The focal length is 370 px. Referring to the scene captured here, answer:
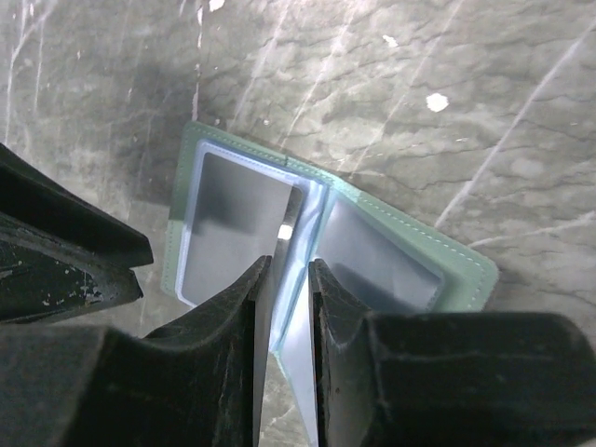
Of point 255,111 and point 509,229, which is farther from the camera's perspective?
point 255,111

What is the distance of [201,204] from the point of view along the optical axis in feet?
0.655

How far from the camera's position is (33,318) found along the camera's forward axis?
13.4 centimetres

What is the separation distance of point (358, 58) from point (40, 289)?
0.490 ft

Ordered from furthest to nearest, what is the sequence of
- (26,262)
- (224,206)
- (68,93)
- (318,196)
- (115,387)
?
(68,93), (224,206), (318,196), (26,262), (115,387)

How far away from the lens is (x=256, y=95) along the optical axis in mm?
171

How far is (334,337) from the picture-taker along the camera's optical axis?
0.067 m

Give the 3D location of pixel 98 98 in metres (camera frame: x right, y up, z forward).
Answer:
(-0.124, 0.074, 0.218)

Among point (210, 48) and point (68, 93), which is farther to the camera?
point (68, 93)

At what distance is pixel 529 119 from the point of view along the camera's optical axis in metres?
0.126

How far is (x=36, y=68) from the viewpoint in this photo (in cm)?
23.7

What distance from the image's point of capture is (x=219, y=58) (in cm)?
17.5

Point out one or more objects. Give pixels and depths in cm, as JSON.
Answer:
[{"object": "card holder", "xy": [456, 265], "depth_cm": 14.6}]

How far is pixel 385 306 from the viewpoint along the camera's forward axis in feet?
0.528

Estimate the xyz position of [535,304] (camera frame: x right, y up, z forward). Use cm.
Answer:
(8.7, -3.2, 13.8)

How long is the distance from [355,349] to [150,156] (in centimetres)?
19.9

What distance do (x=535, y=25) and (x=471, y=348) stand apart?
0.431 ft

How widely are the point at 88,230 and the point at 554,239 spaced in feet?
0.623
